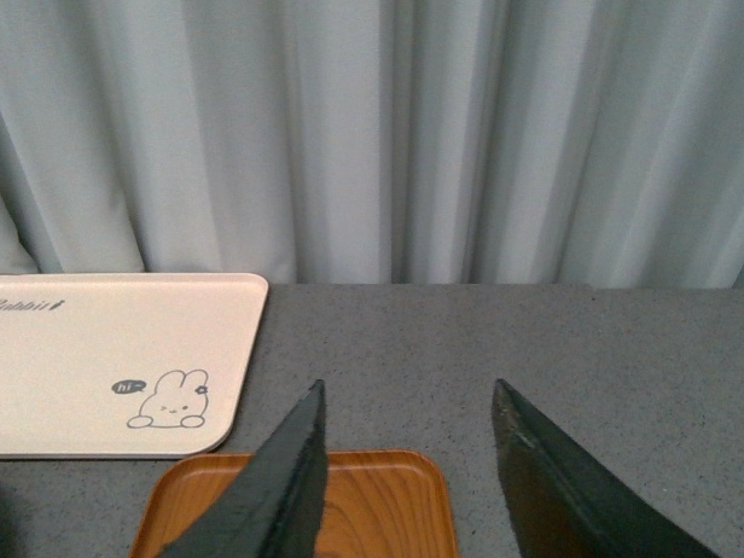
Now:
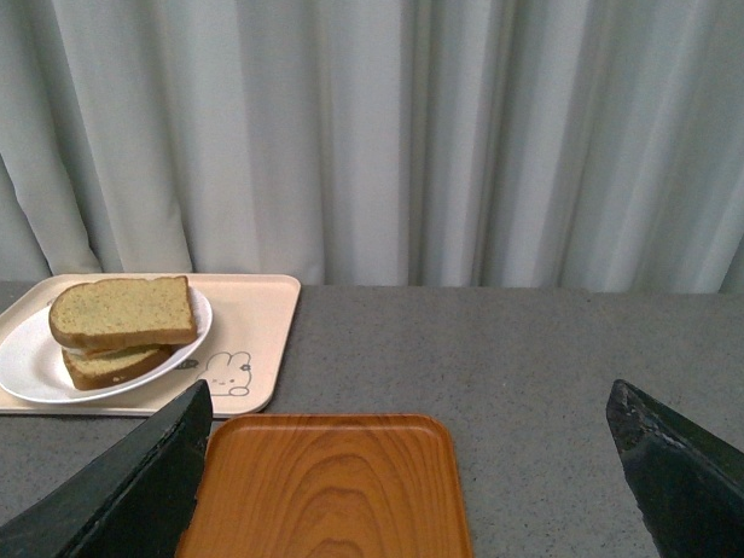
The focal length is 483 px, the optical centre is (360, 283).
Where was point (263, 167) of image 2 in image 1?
[220, 150]
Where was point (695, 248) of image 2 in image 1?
[709, 238]
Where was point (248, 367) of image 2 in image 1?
[204, 390]
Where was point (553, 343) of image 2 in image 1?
[557, 352]
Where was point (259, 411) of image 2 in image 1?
[215, 448]
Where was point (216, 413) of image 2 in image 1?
[163, 453]
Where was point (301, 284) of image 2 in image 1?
[269, 283]
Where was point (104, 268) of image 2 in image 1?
[40, 267]
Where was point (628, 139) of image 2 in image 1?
[642, 116]
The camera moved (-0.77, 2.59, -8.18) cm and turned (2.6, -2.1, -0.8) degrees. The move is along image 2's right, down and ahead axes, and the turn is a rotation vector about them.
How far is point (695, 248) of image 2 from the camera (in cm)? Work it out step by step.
In image 1: (709, 238)
Lens distortion: small
With the camera's turn undone = (709, 238) rotated by (-2.6, 2.1, 0.8) degrees = (736, 264)
Disparity in x = 736 - 695 = 41 px
Pixels from centre = 736 - 360 = 376 px
Depth = (focal length * move right - pixels from centre * move ahead) / disparity = (483 * (-0.77) - 376 * (-8.18)) / 41 = (-371.91 - (-3075.68)) / 41 = 2703.77 / 41 = 65.9 cm
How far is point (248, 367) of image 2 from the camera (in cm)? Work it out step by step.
In image 1: (204, 390)
Lens distortion: small
With the camera's turn undone = (204, 390) rotated by (-2.6, 2.1, 0.8) degrees = (220, 410)
Disparity in y = 410 - 367 = 43 px
Pixels from centre = 410 - 283 = 127 px
Depth = (focal length * move down - pixels from centre * move ahead) / disparity = (483 * 2.59 - 127 * (-8.18)) / 43 = (1250.97 - (-1038.86)) / 43 = 2289.83 / 43 = 53.3 cm
